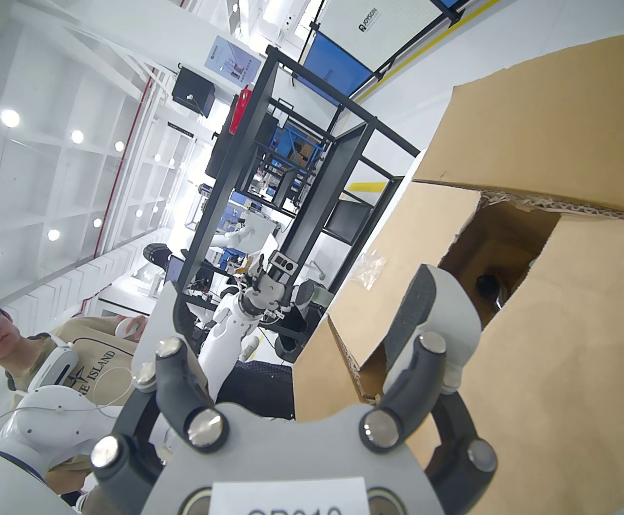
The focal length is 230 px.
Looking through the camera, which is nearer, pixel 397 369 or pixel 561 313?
pixel 397 369

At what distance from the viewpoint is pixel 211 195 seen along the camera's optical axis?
705 millimetres

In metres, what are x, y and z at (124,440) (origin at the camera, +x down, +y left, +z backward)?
(0.053, 0.051, -0.060)

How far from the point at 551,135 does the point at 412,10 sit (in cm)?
285.6

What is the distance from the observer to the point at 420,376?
66 mm

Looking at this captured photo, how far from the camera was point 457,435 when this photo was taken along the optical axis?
6.8 cm

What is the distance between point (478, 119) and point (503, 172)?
0.267 feet

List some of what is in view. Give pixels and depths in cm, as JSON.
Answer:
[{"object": "box", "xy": [525, 137], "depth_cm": 18.3}]

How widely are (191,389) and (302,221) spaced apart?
991 millimetres

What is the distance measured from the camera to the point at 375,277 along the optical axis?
1.014 ft

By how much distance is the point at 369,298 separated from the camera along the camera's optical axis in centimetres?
30.4

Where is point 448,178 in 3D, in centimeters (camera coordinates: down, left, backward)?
(-7.6, -15.3, -25.3)

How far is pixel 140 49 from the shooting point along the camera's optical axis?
3.035 metres

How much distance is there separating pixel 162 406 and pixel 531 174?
0.258m

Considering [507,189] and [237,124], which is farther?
[237,124]

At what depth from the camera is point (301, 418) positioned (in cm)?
31.5

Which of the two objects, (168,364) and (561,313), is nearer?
(168,364)

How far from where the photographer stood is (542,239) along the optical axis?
0.241m
